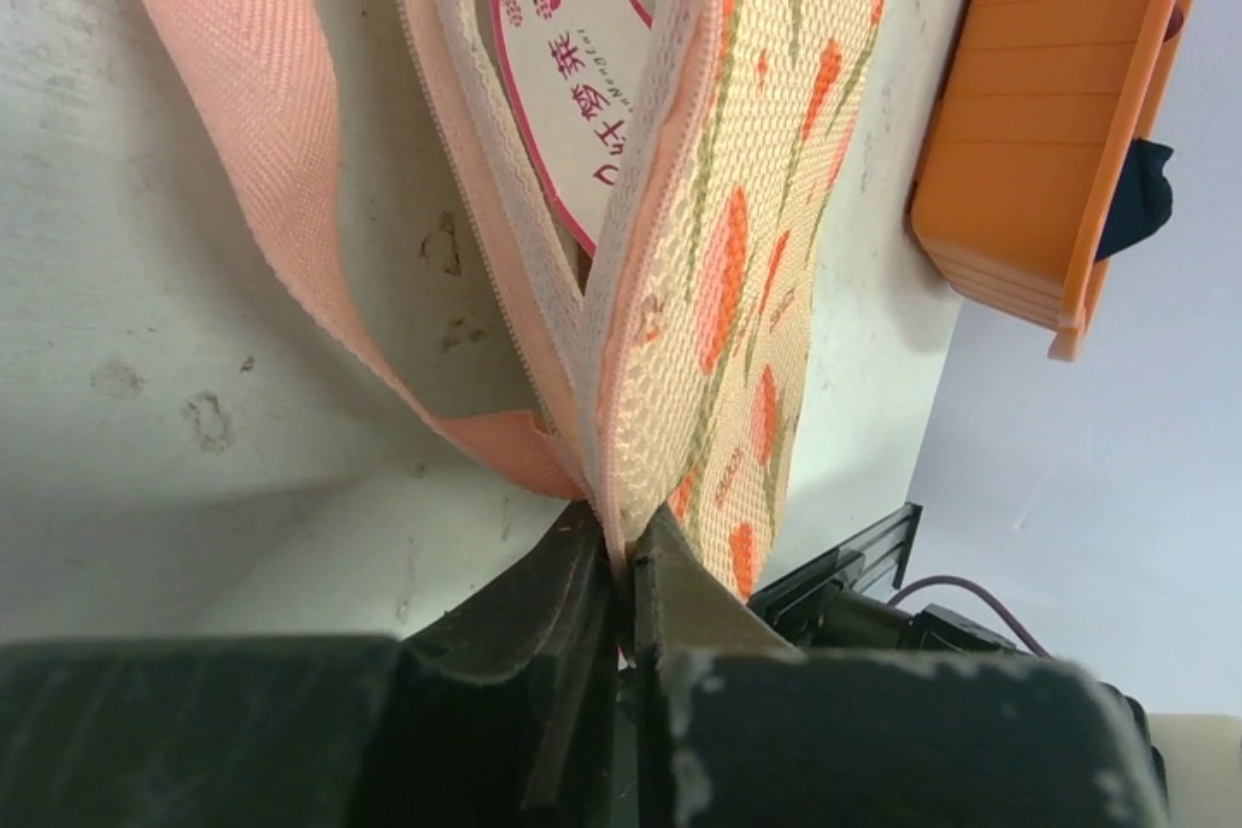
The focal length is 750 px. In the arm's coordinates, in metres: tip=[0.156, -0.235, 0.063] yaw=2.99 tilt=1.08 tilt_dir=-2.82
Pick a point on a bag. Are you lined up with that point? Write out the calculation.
Bag: at (663, 352)
Spot straight below the gripper: (450, 445)
Offset right in the image ≈ 0.005 m
Offset up in the image ≈ 0.032 m
Image right, in the arm's axes = (cos(yaw), sin(yaw)) = (cos(2.99), sin(2.99)) = (-0.989, 0.151)
Image up, in the arm's axes = (-sin(yaw), cos(yaw)) = (-0.151, -0.989)
Move = offset right × image right + offset up × image up = 0.005 × (-0.989, 0.151) + 0.032 × (-0.151, -0.989) = (-0.010, -0.031) m
Target = tip + move = (0.156, -0.235) + (-0.010, -0.031) = (0.146, -0.266) m
Length of the move = √((-0.010)² + (-0.031)²) = 0.033 m
Lined up (within 0.02 m)? 0.033 ≥ 0.02, so no
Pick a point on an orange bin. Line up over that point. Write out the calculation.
Orange bin: at (1065, 61)
Spot straight below the gripper: (450, 445)
Offset right in the image ≈ 0.375 m
Offset up in the image ≈ 0.075 m
Image right, in the arm's axes = (cos(yaw), sin(yaw)) = (cos(2.99), sin(2.99)) = (-0.989, 0.151)
Image up, in the arm's axes = (-sin(yaw), cos(yaw)) = (-0.151, -0.989)
Move = offset right × image right + offset up × image up = 0.375 × (-0.989, 0.151) + 0.075 × (-0.151, -0.989) = (-0.382, -0.018) m
Target = tip + move = (0.156, -0.235) + (-0.382, -0.018) = (-0.226, -0.253) m
Length of the move = √((-0.382)² + (-0.018)²) = 0.382 m
Already lined up (within 0.02 m)? 0.382 ≥ 0.02, so no
